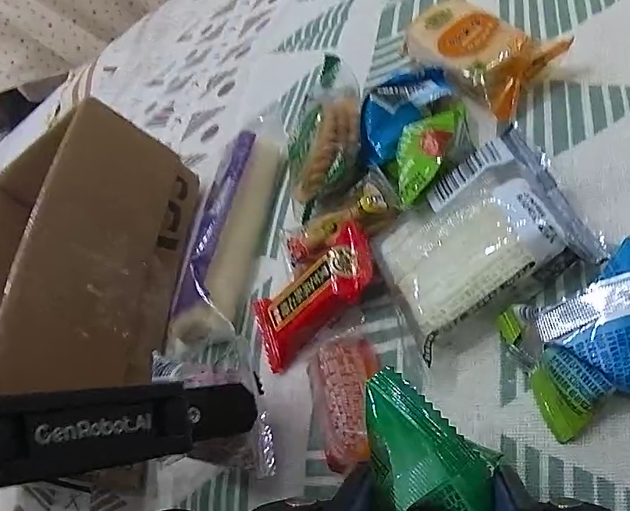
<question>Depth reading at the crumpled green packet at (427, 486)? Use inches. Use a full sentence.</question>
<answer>The estimated depth of the crumpled green packet at (427, 486) from the camera is 4.5 inches.</answer>
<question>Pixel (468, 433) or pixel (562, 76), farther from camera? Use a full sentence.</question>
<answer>Ranking pixel (468, 433) and pixel (562, 76) by depth, the farther comes out as pixel (562, 76).</answer>
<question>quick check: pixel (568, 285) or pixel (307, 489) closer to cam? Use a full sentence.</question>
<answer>In this photo, of pixel (568, 285) and pixel (307, 489), the one closer to the camera is pixel (568, 285).</answer>
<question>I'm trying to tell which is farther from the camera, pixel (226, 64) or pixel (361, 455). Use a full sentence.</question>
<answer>Of pixel (226, 64) and pixel (361, 455), the one sitting further away is pixel (226, 64).</answer>
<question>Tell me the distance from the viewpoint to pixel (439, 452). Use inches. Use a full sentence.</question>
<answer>Looking through the camera, pixel (439, 452) is about 4.6 inches away.</answer>
